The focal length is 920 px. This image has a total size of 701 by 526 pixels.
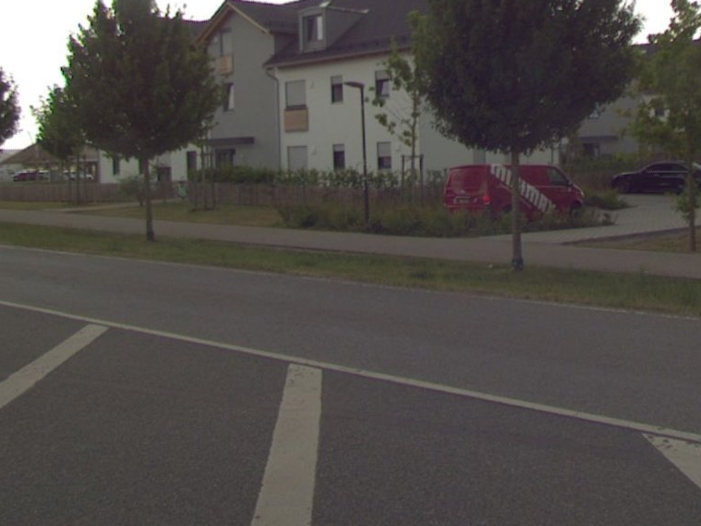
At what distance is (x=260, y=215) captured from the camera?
114 ft

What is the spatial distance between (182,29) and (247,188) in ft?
46.0

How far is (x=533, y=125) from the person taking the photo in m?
15.2

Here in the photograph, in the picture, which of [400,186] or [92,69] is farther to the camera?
[400,186]

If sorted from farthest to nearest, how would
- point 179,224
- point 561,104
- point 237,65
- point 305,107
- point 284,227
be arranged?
1. point 237,65
2. point 305,107
3. point 179,224
4. point 284,227
5. point 561,104

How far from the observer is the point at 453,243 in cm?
2280

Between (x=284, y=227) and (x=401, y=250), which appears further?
(x=284, y=227)

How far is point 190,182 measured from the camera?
4068 cm

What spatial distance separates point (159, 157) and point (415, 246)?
7041 millimetres

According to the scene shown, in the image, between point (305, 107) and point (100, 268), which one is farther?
point (305, 107)

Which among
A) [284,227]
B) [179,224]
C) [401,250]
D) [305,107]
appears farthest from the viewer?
[305,107]

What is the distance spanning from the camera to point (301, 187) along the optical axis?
35.8 metres

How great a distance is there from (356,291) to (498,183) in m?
15.1

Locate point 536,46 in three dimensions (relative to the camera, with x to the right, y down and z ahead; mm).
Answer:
(3273, -3700, 15814)

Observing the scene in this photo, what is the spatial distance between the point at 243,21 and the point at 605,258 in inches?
1131

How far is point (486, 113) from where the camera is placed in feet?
48.6

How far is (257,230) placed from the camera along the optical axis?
96.1 ft

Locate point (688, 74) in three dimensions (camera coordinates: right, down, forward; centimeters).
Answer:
(754, -407, 1991)

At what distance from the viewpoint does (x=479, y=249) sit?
21516 mm

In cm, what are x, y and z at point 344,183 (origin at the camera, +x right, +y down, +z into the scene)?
(-18, -288, 3398)

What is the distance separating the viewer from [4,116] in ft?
109

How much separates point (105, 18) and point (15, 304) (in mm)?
14409

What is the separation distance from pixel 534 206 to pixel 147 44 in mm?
11814
